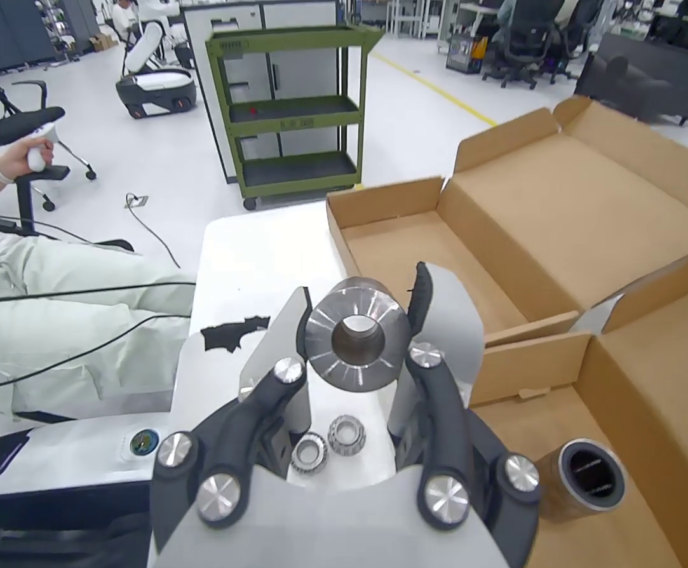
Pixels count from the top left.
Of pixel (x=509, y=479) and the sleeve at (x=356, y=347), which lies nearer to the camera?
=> Going with pixel (x=509, y=479).
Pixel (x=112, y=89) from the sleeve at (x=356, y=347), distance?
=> About 4903 mm.
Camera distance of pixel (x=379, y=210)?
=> 527 mm from the camera.
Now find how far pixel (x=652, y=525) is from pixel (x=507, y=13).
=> About 3872 mm, straight-line.
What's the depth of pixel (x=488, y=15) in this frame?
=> Around 2922 mm.
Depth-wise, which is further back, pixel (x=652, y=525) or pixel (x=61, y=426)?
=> My answer is pixel (x=61, y=426).
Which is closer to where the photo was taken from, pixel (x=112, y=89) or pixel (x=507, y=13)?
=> Pixel (x=507, y=13), by the look of it.
